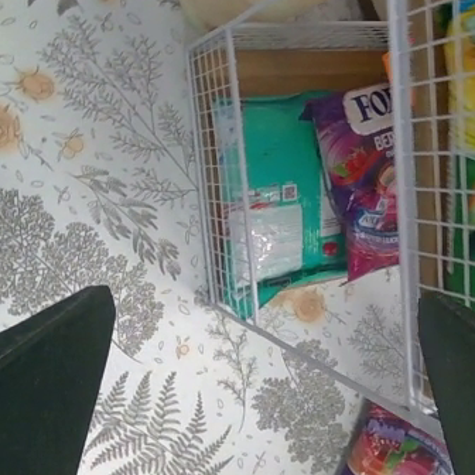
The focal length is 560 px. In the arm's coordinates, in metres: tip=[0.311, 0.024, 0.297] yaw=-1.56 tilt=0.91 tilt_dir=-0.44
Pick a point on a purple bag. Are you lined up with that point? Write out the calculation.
Purple bag: at (354, 123)
Spot straight below the gripper: (76, 231)
Offset right in the picture ≈ 0.183 m
Offset up in the picture ≈ 0.077 m
Picture right, in the arm's axes = (cos(yaw), sin(yaw)) = (cos(-1.56), sin(-1.56)) = (0.011, -1.000)
Picture up, in the arm's axes = (-sin(yaw), cos(yaw)) = (1.000, 0.011)
Move = offset right * picture right + offset up * picture up = 0.183 * (0.011, -1.000) + 0.077 * (1.000, 0.011) = (0.079, -0.182) m
New position = tip + move = (0.311, 0.024) + (0.079, -0.182) = (0.390, -0.158) m
Length of the move = sqrt(0.079^2 + (-0.182)^2) = 0.198 m
Lined up (within 0.02 m)? 0.198 >= 0.02, so no
